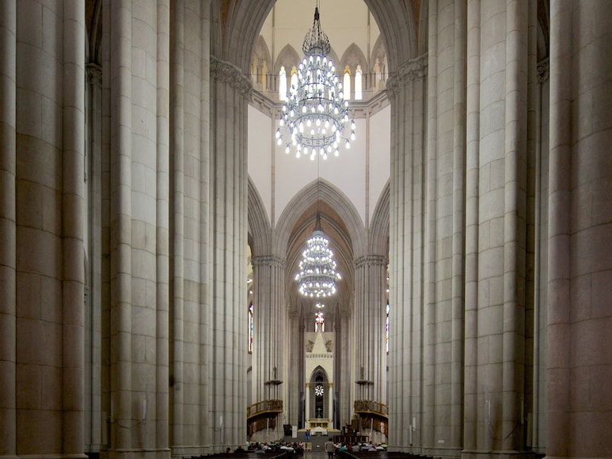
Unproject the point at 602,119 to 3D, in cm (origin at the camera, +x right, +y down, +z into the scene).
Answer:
(336, -125, 866)

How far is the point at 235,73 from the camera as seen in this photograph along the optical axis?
2895 cm

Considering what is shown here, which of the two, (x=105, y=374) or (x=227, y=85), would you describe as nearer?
(x=105, y=374)

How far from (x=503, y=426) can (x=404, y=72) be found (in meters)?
17.2

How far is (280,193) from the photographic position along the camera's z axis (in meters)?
46.2

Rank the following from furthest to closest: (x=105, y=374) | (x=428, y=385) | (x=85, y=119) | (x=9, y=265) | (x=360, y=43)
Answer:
(x=360, y=43) > (x=85, y=119) > (x=428, y=385) > (x=105, y=374) > (x=9, y=265)

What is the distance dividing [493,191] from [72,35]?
961cm

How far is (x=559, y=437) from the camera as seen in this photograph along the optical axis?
8.75 meters

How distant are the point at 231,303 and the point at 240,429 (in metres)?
5.20

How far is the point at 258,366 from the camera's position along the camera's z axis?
4614 centimetres

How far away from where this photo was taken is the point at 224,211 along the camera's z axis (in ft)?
90.5

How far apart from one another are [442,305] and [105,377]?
902 centimetres

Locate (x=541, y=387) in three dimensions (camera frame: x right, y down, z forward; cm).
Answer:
(686, 461, 2234)

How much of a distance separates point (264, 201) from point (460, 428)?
2850cm

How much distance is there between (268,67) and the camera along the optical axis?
1752 inches

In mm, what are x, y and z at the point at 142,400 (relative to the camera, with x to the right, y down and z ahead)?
(-3231, 3380, 15214)

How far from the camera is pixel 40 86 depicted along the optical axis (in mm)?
9322

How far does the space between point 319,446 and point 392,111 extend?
30.2 meters

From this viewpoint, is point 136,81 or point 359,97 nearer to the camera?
point 136,81

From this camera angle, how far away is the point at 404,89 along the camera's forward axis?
95.8ft

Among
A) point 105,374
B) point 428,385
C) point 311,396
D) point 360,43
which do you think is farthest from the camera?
point 311,396

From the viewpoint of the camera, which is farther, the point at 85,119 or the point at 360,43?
the point at 360,43

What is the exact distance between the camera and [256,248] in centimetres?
4639
